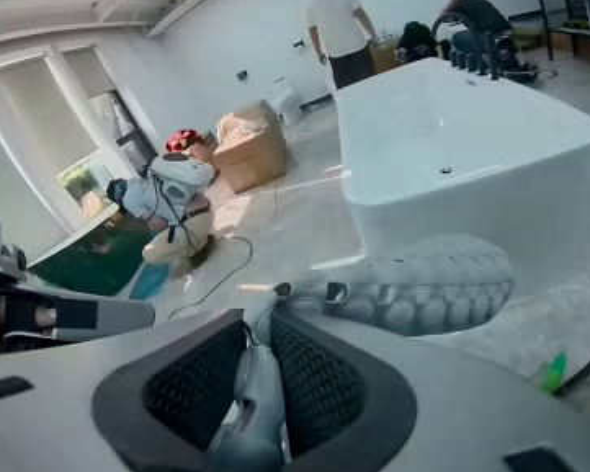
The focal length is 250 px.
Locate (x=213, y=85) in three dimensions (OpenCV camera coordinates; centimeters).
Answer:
(-146.2, -275.7, 380.3)

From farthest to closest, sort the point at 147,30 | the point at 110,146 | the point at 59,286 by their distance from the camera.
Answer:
the point at 147,30 > the point at 110,146 > the point at 59,286

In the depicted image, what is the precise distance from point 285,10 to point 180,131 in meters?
2.58

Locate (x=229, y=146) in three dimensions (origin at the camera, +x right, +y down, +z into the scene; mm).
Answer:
(-595, -823, 2097)

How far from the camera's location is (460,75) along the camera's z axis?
0.96 m

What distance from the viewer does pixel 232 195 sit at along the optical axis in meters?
2.40

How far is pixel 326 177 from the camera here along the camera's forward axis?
1.92 m

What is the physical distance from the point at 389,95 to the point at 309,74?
2800 mm

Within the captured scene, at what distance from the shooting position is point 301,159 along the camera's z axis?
239.5 cm

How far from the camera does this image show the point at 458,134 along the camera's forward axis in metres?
1.21

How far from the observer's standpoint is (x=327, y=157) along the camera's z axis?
218.1 cm

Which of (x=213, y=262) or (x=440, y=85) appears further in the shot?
(x=213, y=262)

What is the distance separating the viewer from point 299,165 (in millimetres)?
2291

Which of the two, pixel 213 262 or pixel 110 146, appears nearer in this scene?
pixel 213 262

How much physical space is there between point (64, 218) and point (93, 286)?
0.93 meters

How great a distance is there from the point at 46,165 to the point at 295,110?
354.2 centimetres

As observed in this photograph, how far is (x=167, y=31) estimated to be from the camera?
10.153ft

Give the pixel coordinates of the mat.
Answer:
[432,283]
